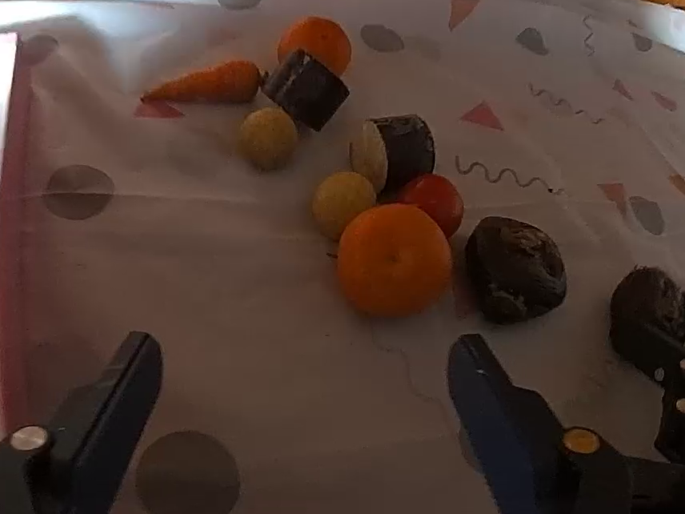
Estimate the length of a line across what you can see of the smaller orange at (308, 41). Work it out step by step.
Real span ~ 3.8 cm
Edges: (281, 35), (351, 51)
Span in the image = sqrt((351 - 281)**2 + (51 - 35)**2) = 72 px
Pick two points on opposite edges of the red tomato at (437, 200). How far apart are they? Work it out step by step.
Real span ~ 2.7 cm
Edges: (411, 181), (462, 219)
Span in the image = sqrt((462 - 411)**2 + (219 - 181)**2) = 64 px
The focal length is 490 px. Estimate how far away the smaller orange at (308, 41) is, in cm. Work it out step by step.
Distance from the camera = focal length * real span / span in the image = 490 * 3.8 / 72 = 25.9 cm
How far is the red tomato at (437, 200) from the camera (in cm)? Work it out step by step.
Distance from the camera = focal length * real span / span in the image = 490 * 2.7 / 64 = 20.7 cm
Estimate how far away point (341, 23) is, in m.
0.311
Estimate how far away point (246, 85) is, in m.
0.239
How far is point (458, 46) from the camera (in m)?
0.324
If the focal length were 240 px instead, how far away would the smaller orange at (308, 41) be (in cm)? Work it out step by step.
Distance from the camera = focal length * real span / span in the image = 240 * 3.8 / 72 = 12.7 cm
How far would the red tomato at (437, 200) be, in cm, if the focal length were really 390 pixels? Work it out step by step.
Distance from the camera = focal length * real span / span in the image = 390 * 2.7 / 64 = 16.5 cm
